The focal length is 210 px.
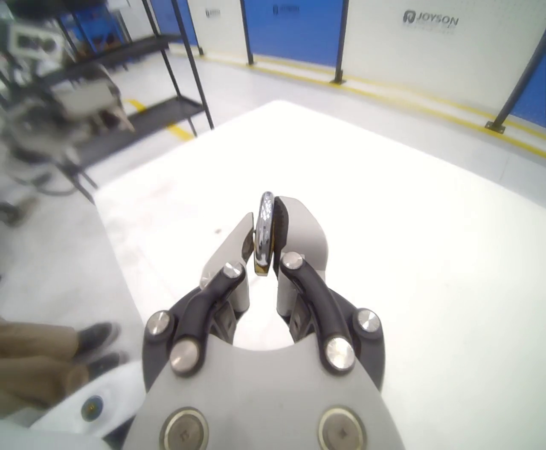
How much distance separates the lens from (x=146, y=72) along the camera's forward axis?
9.641 ft

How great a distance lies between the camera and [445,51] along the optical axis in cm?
143.3

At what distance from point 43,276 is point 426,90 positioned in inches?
120.69

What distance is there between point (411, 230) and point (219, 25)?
3837 mm

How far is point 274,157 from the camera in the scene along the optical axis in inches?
18.21

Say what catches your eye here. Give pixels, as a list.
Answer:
- lock (265, 229)

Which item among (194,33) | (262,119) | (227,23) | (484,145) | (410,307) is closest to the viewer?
(410,307)

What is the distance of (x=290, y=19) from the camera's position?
212.9 cm

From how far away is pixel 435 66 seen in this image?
1.540 meters

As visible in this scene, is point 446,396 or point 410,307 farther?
point 410,307

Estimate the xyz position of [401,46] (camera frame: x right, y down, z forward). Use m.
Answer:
(1.119, -1.435, 1.629)

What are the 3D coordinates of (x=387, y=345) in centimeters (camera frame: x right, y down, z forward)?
(13.4, 14.8, 22.5)

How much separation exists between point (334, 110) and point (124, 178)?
186.0 cm

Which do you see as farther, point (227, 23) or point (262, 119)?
point (227, 23)

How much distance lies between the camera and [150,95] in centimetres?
239.2

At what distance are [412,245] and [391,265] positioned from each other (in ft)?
0.165

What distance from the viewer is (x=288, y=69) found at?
2.515 metres

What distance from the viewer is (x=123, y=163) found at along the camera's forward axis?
5.518ft
